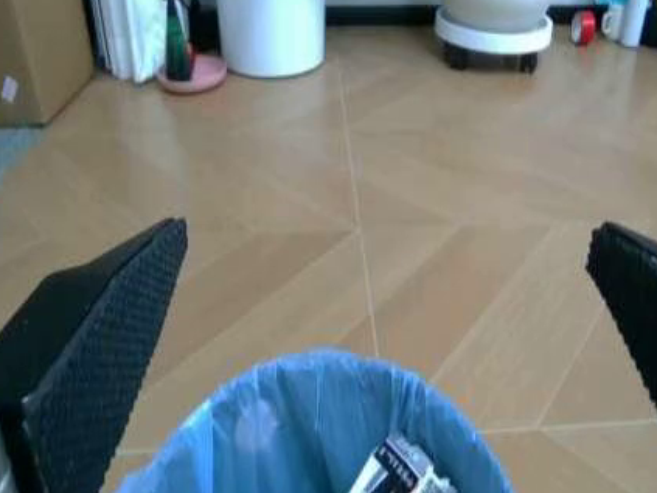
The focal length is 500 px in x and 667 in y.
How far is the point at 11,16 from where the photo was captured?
120.5 centimetres

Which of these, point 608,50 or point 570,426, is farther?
point 608,50

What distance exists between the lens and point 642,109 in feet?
4.666

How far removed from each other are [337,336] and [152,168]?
619 millimetres

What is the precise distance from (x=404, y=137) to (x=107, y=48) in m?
0.943

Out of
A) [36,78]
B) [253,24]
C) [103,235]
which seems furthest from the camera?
[253,24]

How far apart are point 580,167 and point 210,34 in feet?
4.352

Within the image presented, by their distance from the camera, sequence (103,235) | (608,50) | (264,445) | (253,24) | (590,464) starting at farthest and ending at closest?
(608,50) → (253,24) → (103,235) → (590,464) → (264,445)

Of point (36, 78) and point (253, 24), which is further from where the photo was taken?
point (253, 24)

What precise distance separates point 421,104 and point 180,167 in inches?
27.03

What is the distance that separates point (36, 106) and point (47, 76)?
2.86 inches

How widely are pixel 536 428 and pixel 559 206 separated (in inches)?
20.04

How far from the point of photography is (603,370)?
0.723m

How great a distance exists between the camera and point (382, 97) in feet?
4.844

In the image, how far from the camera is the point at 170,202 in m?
1.060

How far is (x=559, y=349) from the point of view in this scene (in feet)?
2.474

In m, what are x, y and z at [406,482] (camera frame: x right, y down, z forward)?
(0.055, 0.125, 0.357)

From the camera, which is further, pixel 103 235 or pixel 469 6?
pixel 469 6

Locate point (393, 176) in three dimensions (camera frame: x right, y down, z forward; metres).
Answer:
(0.149, -0.119, 1.137)

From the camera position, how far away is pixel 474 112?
4.593ft

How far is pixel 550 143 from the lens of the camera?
125.8cm

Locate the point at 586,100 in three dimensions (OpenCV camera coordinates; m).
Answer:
(0.770, -0.327, 1.462)

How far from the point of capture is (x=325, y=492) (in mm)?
420
